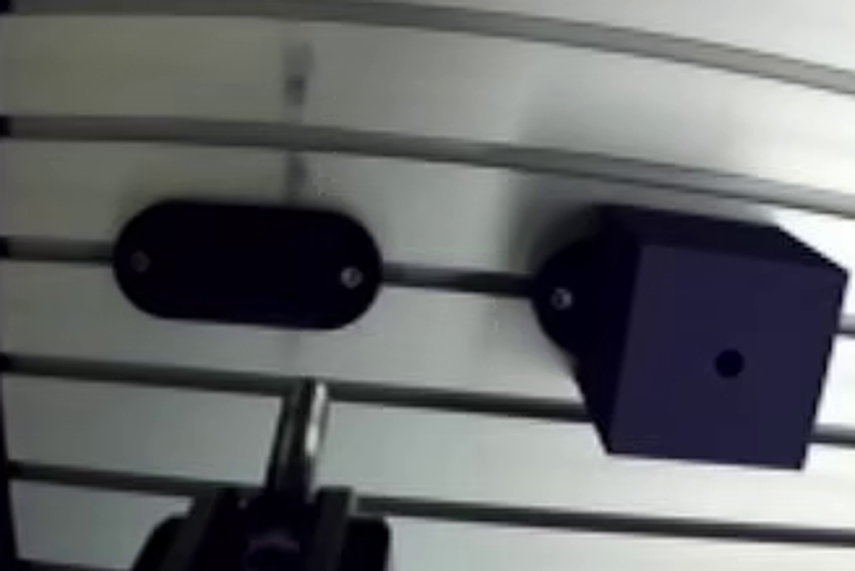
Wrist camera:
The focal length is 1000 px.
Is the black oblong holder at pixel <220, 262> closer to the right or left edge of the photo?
left
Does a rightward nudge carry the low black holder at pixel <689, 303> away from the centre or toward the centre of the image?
away from the centre
